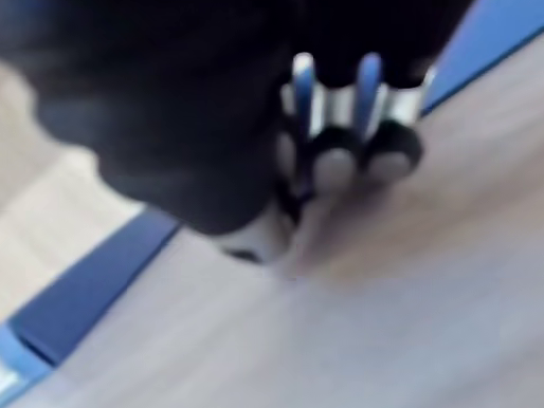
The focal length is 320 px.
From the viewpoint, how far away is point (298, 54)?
0.095 meters

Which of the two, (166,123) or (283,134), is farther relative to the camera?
(283,134)

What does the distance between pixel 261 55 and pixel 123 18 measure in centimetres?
2.2

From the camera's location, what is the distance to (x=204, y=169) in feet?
0.202

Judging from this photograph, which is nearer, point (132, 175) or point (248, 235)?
point (132, 175)

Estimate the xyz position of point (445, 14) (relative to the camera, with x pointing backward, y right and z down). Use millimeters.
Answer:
(-82, 46, -50)

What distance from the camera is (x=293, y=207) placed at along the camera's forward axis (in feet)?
0.351

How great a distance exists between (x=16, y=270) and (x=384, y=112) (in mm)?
532

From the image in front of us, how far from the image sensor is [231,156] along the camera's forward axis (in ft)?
0.205

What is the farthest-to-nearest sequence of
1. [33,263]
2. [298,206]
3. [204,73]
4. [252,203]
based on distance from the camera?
[33,263] > [298,206] > [252,203] > [204,73]

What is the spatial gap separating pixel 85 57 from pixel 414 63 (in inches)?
3.77

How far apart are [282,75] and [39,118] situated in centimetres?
4.4

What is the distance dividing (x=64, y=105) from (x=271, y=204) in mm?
49

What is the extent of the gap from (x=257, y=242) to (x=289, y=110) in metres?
0.049

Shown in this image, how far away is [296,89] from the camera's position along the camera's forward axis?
11.8 cm

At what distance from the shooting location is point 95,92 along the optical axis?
0.047 metres

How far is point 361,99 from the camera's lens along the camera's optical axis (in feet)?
0.405

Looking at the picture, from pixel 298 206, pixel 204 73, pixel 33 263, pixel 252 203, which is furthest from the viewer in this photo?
pixel 33 263

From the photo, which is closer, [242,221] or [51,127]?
[51,127]

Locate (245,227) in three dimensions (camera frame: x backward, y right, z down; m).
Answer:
(-0.084, -0.007, 0.006)

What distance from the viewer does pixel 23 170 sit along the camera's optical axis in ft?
1.350

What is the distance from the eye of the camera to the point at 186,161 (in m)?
0.058

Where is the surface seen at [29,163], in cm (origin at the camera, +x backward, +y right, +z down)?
(-40.7, -29.8, -5.0)
